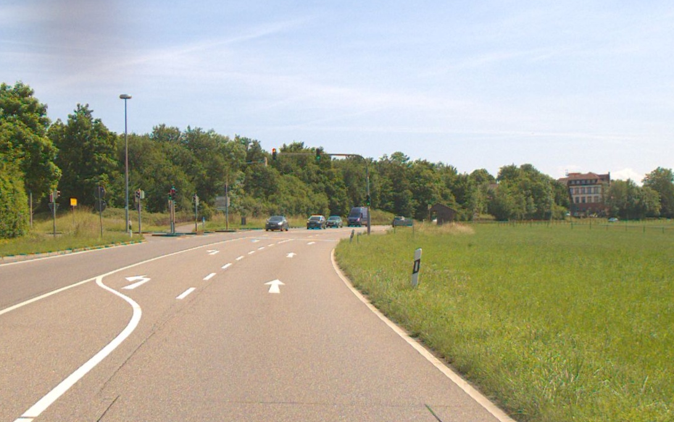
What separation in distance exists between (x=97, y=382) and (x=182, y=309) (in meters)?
7.92

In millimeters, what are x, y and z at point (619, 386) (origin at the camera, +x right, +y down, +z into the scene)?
(2435, 1443, 8820)

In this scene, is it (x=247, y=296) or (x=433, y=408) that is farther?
(x=247, y=296)

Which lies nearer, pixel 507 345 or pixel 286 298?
pixel 507 345

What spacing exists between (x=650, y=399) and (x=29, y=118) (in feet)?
198

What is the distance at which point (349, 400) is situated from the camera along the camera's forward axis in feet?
28.5

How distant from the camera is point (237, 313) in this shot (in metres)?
16.5

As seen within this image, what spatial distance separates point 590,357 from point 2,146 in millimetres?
53024

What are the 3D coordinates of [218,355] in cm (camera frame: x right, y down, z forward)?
(-136, 157, 1128)

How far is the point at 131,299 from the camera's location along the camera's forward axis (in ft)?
61.2

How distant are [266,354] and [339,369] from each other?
48.0 inches

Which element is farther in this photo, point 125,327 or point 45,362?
point 125,327

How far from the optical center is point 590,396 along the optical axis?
317 inches

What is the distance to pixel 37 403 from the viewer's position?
8080 mm

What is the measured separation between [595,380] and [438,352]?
10.7 feet

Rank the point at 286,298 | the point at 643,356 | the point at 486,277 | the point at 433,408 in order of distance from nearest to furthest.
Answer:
1. the point at 433,408
2. the point at 643,356
3. the point at 286,298
4. the point at 486,277

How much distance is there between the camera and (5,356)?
10692 mm

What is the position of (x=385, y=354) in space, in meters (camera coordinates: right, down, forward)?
(0.56, 1.61, 11.79)

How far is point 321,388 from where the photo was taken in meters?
9.31

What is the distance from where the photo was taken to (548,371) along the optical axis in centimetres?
915

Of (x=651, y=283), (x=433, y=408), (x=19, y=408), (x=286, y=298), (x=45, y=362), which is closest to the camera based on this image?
(x=19, y=408)

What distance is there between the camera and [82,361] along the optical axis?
10.5 meters

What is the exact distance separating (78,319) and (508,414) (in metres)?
8.17
